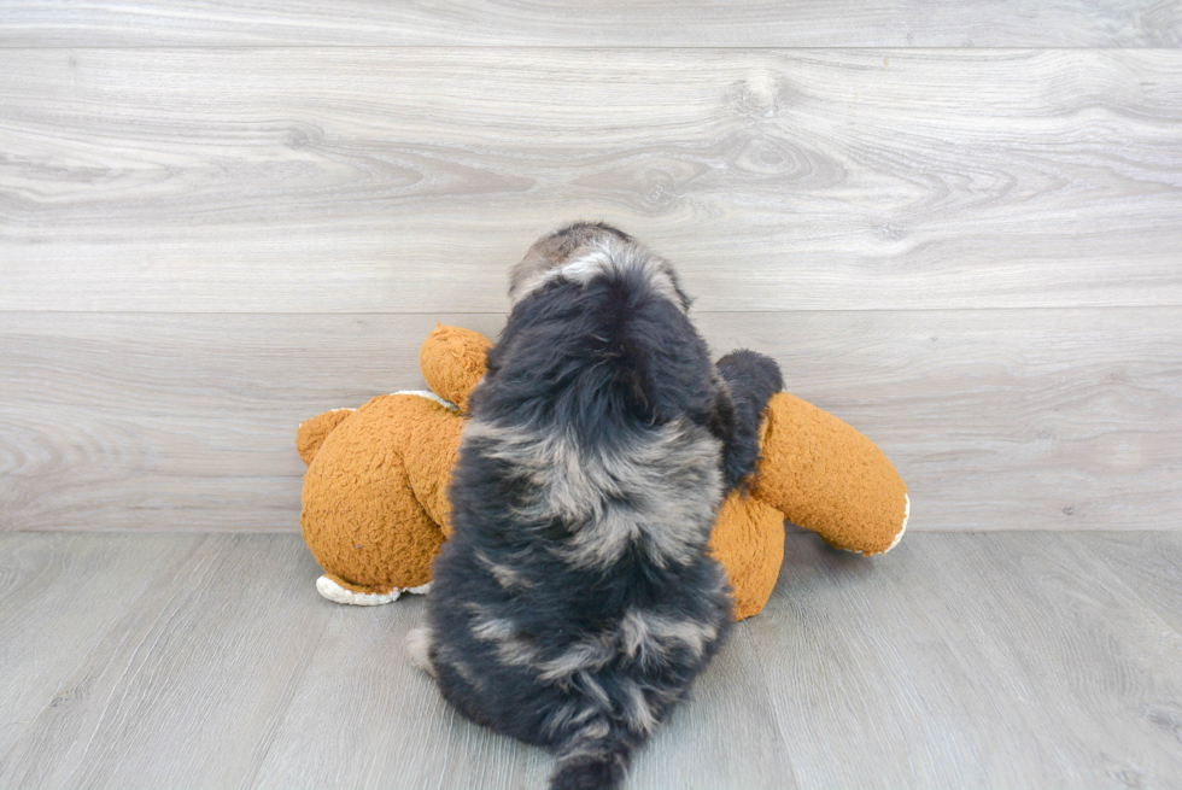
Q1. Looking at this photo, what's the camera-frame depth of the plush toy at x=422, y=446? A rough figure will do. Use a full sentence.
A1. The z-distance from the camera to the plush toy at x=422, y=446 is 65 cm.

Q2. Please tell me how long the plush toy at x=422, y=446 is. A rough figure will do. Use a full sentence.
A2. Measured end to end, the plush toy at x=422, y=446 is approximately 41 cm.

